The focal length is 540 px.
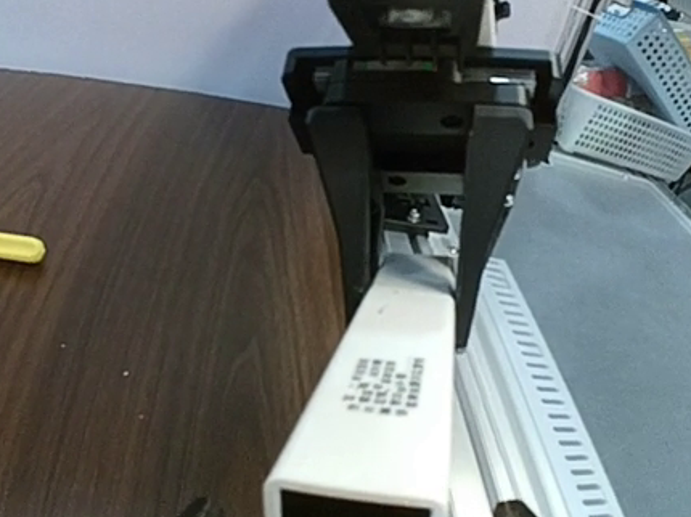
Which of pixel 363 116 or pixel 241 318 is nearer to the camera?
pixel 363 116

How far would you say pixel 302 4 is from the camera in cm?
60.5

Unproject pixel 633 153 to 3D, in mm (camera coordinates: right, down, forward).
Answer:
(463, -168, 774)

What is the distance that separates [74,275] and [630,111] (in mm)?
760

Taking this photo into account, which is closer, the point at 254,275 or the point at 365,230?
the point at 365,230

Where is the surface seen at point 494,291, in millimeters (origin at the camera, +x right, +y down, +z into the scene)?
(119, 27, 421)

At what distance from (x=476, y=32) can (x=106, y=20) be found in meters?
0.61

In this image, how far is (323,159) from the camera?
0.574 feet

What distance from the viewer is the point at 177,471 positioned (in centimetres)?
23.7

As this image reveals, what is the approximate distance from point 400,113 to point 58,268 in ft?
0.86

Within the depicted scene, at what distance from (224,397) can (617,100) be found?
78.9cm

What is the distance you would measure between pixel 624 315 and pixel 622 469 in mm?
183

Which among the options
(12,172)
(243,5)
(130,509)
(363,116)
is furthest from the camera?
(243,5)

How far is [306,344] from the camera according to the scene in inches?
12.93

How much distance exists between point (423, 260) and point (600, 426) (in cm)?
22.0

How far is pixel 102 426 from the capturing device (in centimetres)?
24.3

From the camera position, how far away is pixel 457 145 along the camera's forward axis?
18.9 cm

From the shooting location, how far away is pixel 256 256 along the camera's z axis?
38.8 centimetres

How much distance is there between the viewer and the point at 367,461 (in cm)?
8.3

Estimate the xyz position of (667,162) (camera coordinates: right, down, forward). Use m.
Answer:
(0.545, -0.160, 0.795)

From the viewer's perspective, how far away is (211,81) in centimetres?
65.2

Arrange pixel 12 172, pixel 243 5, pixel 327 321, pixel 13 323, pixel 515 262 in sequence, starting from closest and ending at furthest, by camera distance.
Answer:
1. pixel 13 323
2. pixel 327 321
3. pixel 12 172
4. pixel 515 262
5. pixel 243 5

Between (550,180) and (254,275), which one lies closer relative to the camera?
(254,275)
